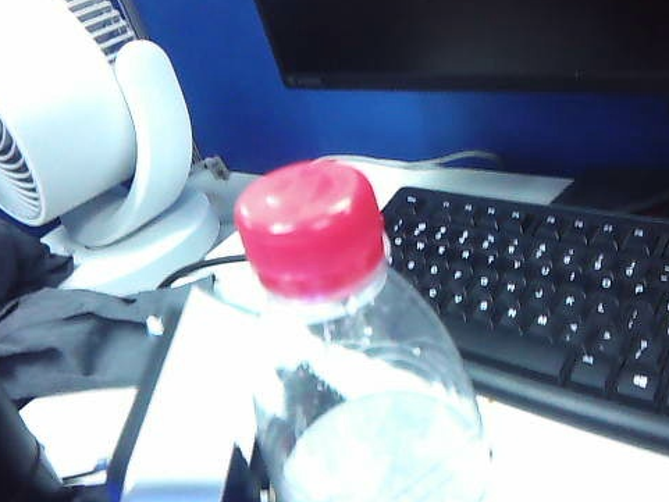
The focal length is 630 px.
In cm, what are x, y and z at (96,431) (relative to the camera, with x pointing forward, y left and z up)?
(42.5, 15.7, -12.0)

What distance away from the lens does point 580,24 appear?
0.324 metres

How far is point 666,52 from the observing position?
30.7cm

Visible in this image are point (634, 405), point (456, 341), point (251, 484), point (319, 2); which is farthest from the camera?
point (319, 2)

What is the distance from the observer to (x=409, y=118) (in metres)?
0.593

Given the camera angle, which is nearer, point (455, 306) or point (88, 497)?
point (88, 497)

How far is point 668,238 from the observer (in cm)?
37.4

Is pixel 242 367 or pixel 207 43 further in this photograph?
pixel 207 43

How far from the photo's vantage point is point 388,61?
1.340 ft

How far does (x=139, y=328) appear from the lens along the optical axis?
1.575 feet

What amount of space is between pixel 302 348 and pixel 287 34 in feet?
1.112

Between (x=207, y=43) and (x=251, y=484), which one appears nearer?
(x=251, y=484)

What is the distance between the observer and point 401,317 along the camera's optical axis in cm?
15.4

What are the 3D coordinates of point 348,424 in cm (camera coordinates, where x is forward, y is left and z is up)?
(15.3, -0.3, -4.2)

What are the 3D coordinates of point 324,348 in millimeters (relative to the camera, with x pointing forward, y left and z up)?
(152, 2, -23)

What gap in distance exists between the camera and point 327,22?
41.8 centimetres

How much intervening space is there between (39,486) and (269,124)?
0.543m

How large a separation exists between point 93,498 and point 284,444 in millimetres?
102

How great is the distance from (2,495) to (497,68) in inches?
12.39

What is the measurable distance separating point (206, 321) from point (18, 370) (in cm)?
33.2

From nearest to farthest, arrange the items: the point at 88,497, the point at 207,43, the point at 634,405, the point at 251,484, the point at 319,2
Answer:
the point at 251,484 < the point at 88,497 < the point at 634,405 < the point at 319,2 < the point at 207,43

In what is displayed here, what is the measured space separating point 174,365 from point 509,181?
421 millimetres

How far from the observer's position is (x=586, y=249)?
39.0 centimetres
